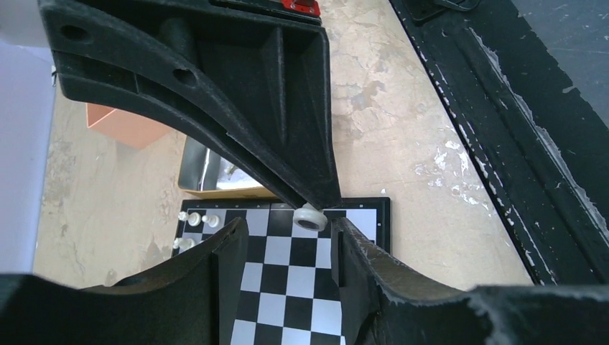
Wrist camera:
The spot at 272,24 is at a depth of 0.123 metres.
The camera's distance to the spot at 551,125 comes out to 0.299 metres.
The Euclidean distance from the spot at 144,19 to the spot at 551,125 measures 0.352 metres.
